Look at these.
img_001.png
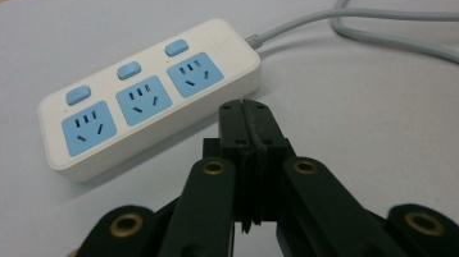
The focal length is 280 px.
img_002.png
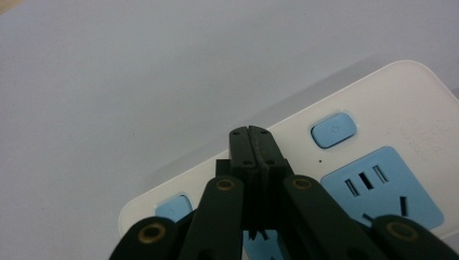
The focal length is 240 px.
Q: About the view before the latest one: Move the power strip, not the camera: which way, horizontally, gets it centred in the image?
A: Right
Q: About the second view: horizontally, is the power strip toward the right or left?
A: Right
